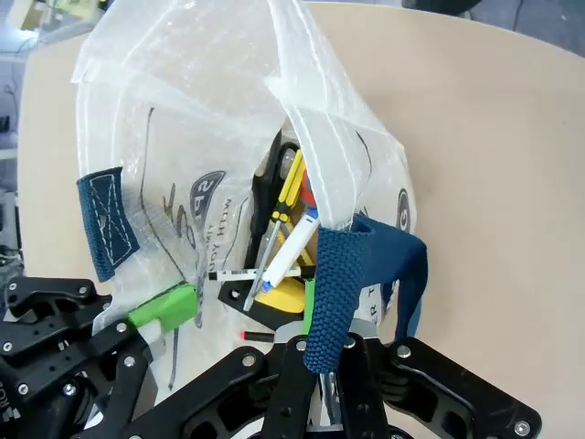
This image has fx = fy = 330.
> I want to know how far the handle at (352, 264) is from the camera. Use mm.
91 mm
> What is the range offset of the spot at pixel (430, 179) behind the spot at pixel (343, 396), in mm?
264 mm
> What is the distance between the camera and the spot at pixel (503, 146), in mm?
313 mm
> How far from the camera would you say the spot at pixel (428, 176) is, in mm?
344 mm
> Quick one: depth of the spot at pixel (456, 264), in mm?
346 mm
